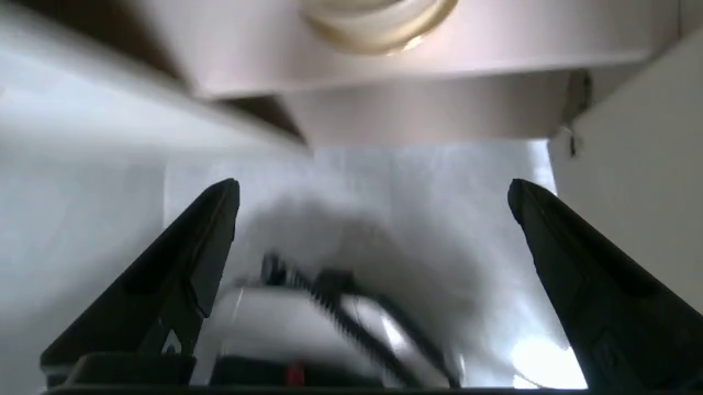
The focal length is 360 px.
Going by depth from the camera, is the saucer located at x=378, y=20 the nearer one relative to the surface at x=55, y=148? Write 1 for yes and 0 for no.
1

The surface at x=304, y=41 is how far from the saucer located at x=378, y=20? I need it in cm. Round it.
Roughly 10cm.

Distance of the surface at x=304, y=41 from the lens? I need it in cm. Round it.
Roughly 33cm.

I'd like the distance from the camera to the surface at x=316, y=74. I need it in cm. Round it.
Roughly 32cm.

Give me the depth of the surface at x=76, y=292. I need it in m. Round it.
Roughly 0.69m.

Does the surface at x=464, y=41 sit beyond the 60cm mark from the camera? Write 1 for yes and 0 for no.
0

